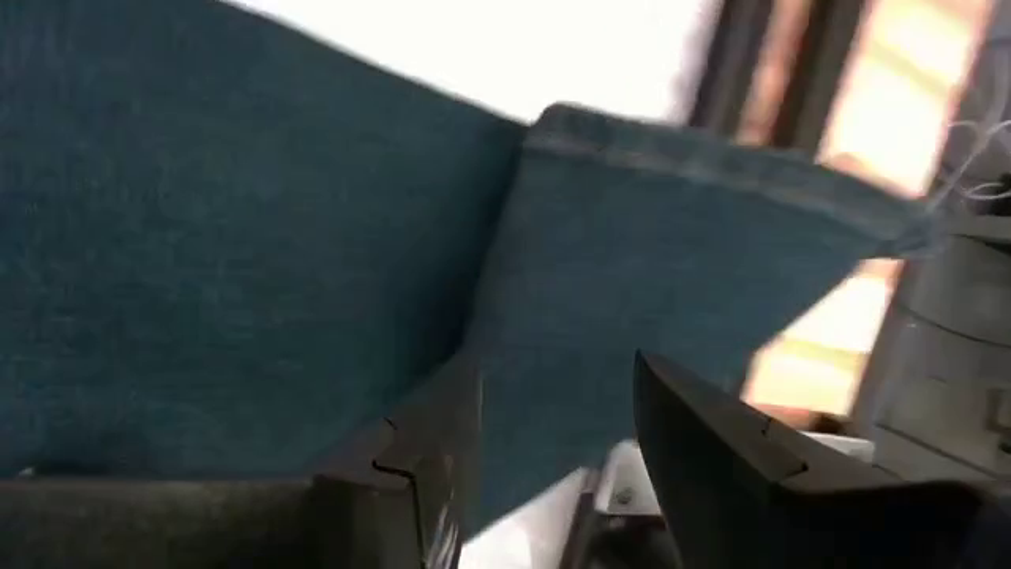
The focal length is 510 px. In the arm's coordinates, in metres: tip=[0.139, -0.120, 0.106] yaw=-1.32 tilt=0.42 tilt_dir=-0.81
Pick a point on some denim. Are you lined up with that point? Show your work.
Denim: pixel (261, 198)
Spot straight below the gripper: (436, 291)
Offset right in the image: about -0.063 m
Offset up in the image: about 0.037 m
Image right, in the arm's axes = (cos(yaw), sin(yaw)) = (cos(-1.32), sin(-1.32)) = (0.248, -0.969)
Image up, in the arm's axes = (-sin(yaw), cos(yaw)) = (0.969, 0.248)
Move = offset right * image right + offset up * image up = -0.063 * (0.248, -0.969) + 0.037 * (0.969, 0.248) = (0.020, 0.070) m
Goal = tip + move = (0.139, -0.120) + (0.020, 0.070) = (0.159, -0.050) m
Length of the move = sqrt(0.020^2 + 0.070^2) = 0.073 m
Lined up (within 0.02 m)? 0.073 >= 0.02, so no
